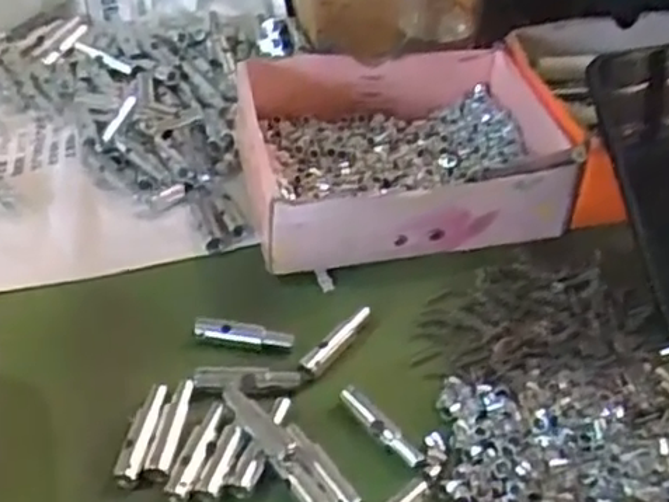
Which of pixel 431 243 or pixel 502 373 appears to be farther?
pixel 431 243

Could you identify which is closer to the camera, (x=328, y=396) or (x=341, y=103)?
(x=328, y=396)

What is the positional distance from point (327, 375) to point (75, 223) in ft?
0.610

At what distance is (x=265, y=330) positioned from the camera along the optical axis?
0.427m

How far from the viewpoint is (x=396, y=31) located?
0.553m

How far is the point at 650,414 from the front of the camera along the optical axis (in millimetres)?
389

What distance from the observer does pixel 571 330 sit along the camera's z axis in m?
0.421

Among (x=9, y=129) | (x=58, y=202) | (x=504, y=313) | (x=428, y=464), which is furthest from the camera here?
(x=9, y=129)

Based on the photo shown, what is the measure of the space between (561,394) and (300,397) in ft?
0.410

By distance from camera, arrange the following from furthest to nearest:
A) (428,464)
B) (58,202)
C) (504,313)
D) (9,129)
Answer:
1. (9,129)
2. (58,202)
3. (504,313)
4. (428,464)

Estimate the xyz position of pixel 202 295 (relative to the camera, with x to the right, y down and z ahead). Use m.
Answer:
(-0.071, 0.024, 0.450)

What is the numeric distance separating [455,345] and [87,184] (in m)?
0.249

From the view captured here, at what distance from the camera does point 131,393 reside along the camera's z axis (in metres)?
0.407

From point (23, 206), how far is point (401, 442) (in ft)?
0.902

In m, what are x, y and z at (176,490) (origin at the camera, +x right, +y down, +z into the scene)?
(-0.069, 0.104, 0.363)

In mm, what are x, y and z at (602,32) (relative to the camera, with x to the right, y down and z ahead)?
(176, -143, 547)

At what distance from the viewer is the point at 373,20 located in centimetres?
56.3

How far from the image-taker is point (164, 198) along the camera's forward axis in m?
0.496

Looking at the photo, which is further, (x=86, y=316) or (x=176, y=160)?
(x=176, y=160)

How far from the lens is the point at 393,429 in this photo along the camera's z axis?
1.261 ft

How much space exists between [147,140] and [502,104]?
0.224 m

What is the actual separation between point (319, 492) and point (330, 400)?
5.2cm

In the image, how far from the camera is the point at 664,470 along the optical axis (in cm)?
36.8
